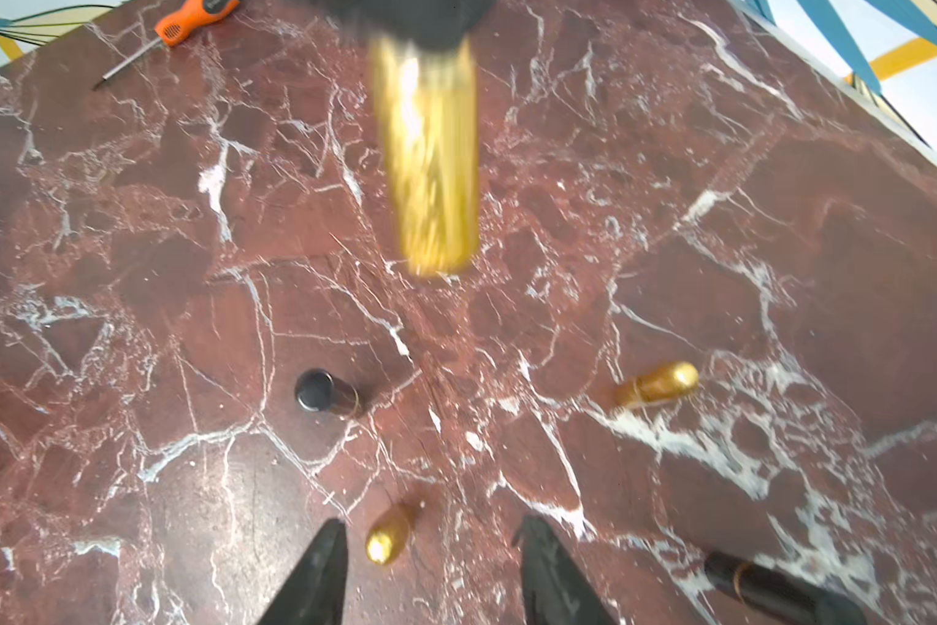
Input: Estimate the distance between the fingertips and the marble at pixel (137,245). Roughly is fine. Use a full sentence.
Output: The distance separating the marble at pixel (137,245) from the fingertips is 0.33 meters.
